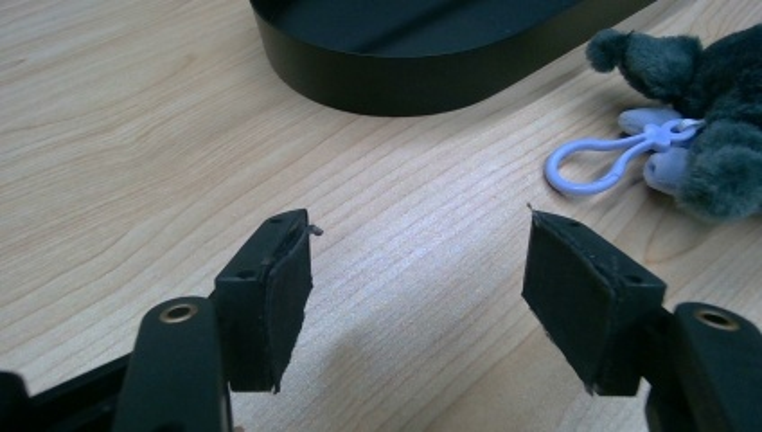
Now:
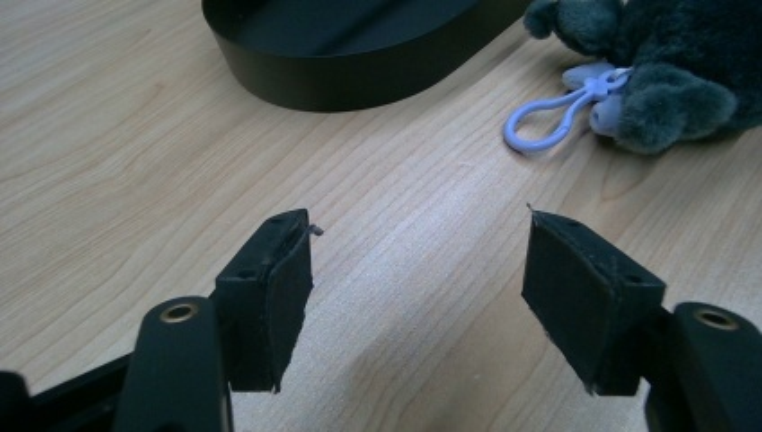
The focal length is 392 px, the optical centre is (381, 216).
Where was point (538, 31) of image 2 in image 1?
[600, 63]
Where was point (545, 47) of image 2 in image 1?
[603, 81]
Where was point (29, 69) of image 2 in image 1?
[64, 19]
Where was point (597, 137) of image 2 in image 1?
[649, 191]
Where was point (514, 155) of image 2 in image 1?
[553, 195]
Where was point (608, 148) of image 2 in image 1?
[658, 206]
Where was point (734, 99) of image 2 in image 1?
out of view
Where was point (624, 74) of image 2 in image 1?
[692, 127]
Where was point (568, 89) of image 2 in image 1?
[624, 131]
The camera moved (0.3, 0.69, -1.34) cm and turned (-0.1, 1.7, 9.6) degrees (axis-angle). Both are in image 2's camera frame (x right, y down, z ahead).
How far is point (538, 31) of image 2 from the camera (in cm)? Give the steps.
In image 1: (600, 63)
Lens distortion: small
With the camera's turn undone = (600, 63) rotated by (0.1, -1.7, -9.6) degrees = (557, 32)
Disparity in x = 557 - 538 = 19 px
Pixels from centre = 557 - 381 = 176 px
Depth = (focal length · move right - pixels from centre · move ahead) / disparity = (392 · 0.3 - 176 · (-1.34)) / 19 = (117.6 - (-235.84)) / 19 = 353.44 / 19 = 18.6 cm
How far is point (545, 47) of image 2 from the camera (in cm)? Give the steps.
In image 1: (603, 81)
Lens distortion: small
With the camera's turn undone = (603, 81) rotated by (0.1, -1.7, -9.6) degrees = (563, 49)
Disparity in x = 563 - 545 = 18 px
Pixels from centre = 563 - 381 = 182 px
Depth = (focal length · move right - pixels from centre · move ahead) / disparity = (392 · 0.3 - 182 · (-1.34)) / 18 = (117.6 - (-243.88)) / 18 = 361.48 / 18 = 20.1 cm
